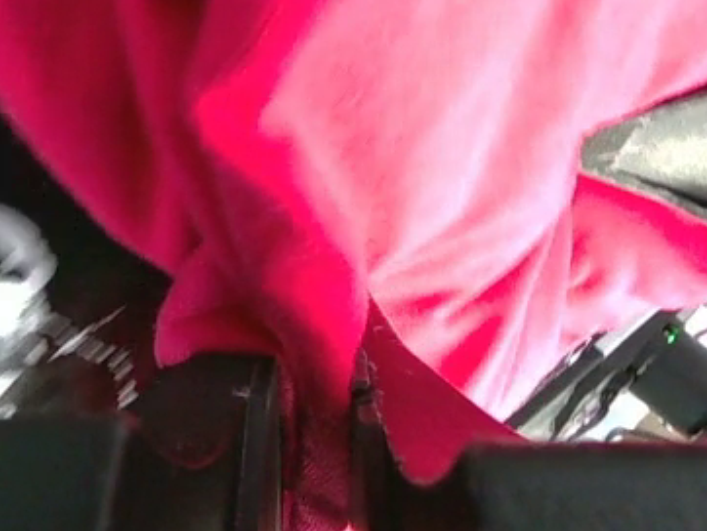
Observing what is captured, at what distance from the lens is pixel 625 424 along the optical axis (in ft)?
2.079

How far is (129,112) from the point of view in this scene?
0.092 meters

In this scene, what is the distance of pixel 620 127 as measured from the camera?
17.7cm

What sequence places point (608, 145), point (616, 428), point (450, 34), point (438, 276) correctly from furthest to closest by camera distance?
point (616, 428), point (608, 145), point (438, 276), point (450, 34)

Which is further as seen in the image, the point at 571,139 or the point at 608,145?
the point at 608,145

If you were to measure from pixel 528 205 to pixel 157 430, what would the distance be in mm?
102

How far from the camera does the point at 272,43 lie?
0.083m

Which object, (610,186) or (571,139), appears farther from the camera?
(610,186)

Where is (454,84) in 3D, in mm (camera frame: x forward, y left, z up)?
(118, -16, 28)

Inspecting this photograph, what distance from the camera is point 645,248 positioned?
0.691 ft

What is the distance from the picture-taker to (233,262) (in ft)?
0.315

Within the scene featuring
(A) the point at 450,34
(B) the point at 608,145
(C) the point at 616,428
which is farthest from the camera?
(C) the point at 616,428

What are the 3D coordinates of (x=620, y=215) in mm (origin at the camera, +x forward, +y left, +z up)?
(206, -71, 14)

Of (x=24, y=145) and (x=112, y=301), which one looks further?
(x=112, y=301)

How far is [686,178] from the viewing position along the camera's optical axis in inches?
7.44

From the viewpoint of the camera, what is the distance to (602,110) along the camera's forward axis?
0.522 ft

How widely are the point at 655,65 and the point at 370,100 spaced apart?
7.9 cm

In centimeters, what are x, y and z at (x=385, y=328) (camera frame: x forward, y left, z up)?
(11.5, -0.5, -0.9)

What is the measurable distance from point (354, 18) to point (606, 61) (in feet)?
0.233

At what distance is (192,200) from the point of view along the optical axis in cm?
9.2

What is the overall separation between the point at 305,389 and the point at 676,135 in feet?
0.401

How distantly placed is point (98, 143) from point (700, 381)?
1.790 ft

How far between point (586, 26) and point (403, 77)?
1.71 inches
